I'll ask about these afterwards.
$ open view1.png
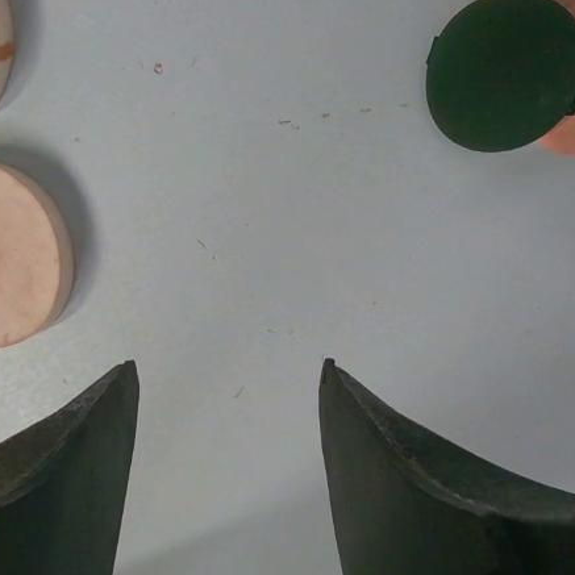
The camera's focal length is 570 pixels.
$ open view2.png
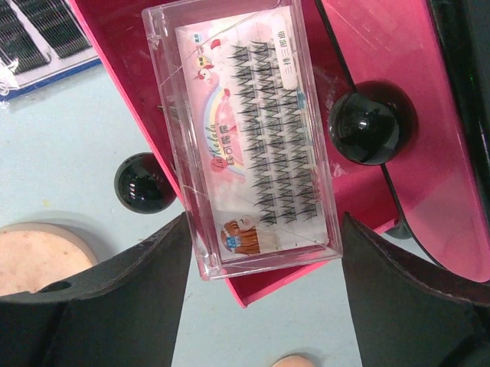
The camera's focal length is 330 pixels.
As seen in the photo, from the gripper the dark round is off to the left.
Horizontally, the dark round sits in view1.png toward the right.
